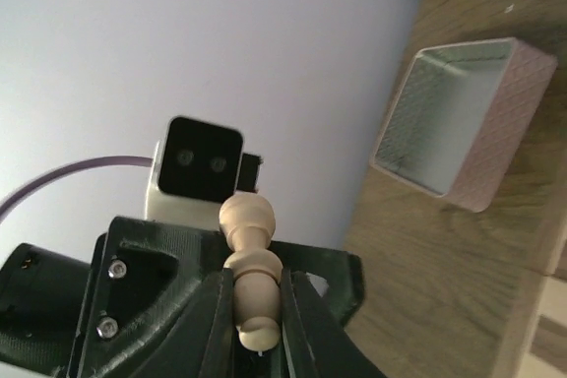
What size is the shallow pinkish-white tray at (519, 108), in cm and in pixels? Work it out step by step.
Actual span ~ 19.2 cm
Edges: (423, 190), (496, 39)
Apparent span = sqrt((496 - 423)**2 + (190 - 39)**2) = 168 px
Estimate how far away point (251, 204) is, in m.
0.11
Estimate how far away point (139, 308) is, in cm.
14.5
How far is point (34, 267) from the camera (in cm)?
21.9
